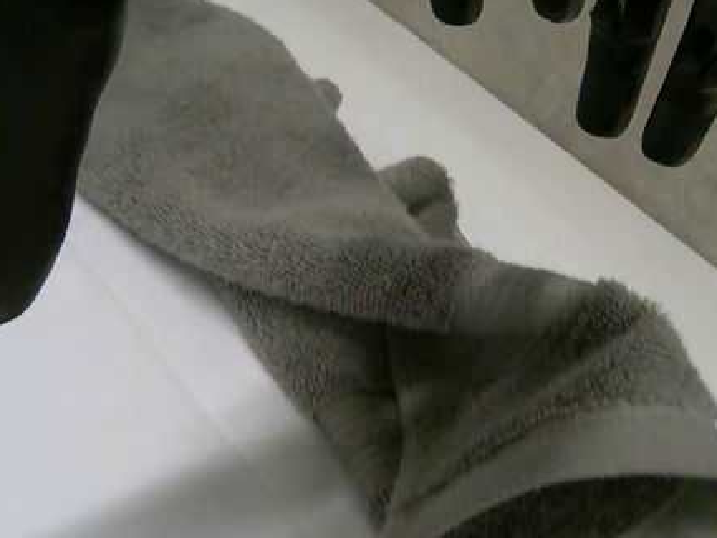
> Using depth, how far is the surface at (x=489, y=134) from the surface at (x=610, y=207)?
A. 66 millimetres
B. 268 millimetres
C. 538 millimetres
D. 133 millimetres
D.
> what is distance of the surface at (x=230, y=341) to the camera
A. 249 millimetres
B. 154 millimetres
A.
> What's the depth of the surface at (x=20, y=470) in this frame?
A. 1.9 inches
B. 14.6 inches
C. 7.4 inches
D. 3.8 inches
C.
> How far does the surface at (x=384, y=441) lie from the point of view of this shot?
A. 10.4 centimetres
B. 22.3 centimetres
B.
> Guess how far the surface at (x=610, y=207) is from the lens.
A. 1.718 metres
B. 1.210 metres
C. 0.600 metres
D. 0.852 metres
C.
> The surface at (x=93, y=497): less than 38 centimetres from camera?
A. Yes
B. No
A.
